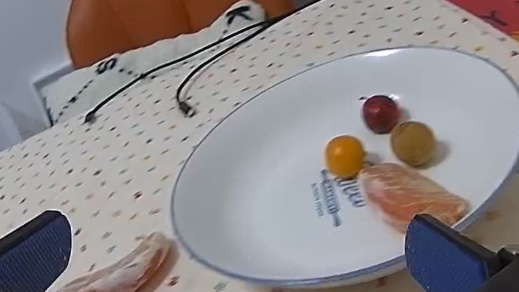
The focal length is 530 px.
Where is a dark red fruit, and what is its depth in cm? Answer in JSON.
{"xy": [380, 114], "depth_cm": 32.5}
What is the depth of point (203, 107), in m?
0.499
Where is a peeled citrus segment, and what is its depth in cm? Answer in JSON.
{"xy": [414, 200], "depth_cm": 23.5}
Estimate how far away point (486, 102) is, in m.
0.277
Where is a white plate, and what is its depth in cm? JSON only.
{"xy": [256, 203], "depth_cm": 32.2}
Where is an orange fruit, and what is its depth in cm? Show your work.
Pixel: (345, 154)
Endpoints: (345, 135), (345, 180)
Span in pixels = 180 - 135 = 45 px
Actual span ≈ 2.7 cm
Distance from the camera = focal length · actual span / span in pixels = 530 · 2.7 / 45 = 31.8 cm
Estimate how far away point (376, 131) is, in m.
0.330
